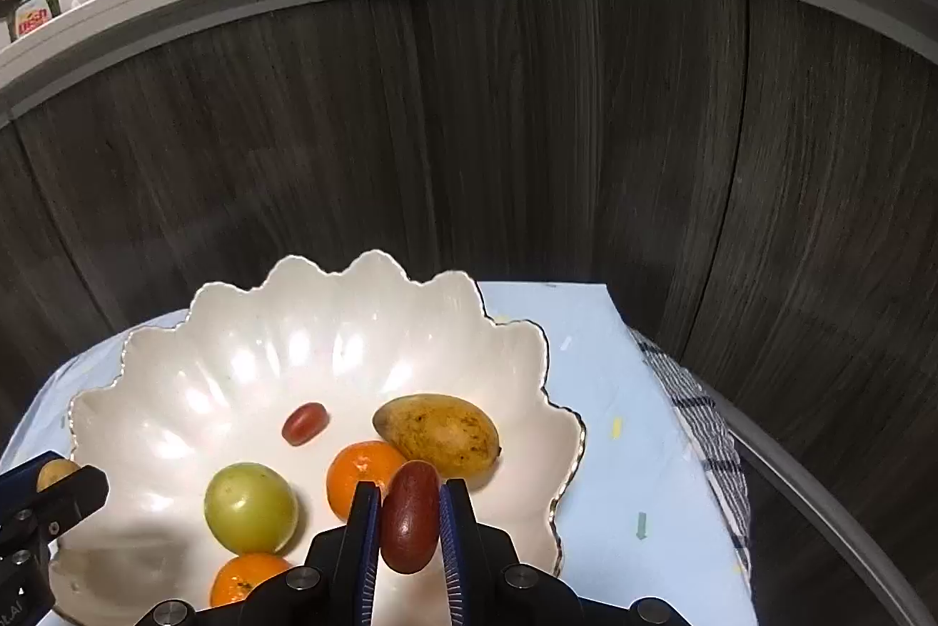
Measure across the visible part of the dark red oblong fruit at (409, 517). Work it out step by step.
Real size ~ 3.4 cm
Endpoints: (406, 575), (412, 460)
Apparent size = sqrt((412 - 406)**2 + (575 - 460)**2) = 115 px
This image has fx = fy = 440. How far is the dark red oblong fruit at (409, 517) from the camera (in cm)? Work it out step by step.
Distance from the camera = focal length * real size / apparent size = 440 * 3.4 / 115 = 13.0 cm
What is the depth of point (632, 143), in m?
0.268
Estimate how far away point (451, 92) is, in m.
0.415
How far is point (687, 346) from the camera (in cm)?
31.4
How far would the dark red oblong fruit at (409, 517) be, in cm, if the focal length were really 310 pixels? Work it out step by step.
Distance from the camera = focal length * real size / apparent size = 310 * 3.4 / 115 = 9.2 cm
